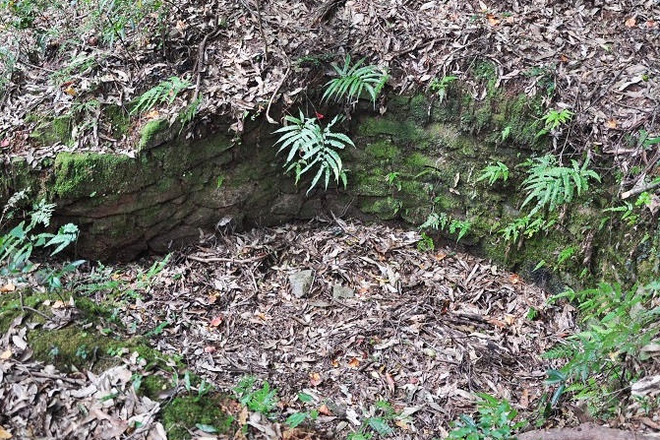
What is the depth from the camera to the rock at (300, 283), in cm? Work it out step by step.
Edges: (300, 270), (300, 298)
Physical size parallel to the image plane ≈ 23.8 cm
Size in the image = 298 − 270 = 28 px
Focal length ≈ 570 px
Depth = focal length × physical size / size in the image = 570 × 23.8 / 28 = 484.5 cm
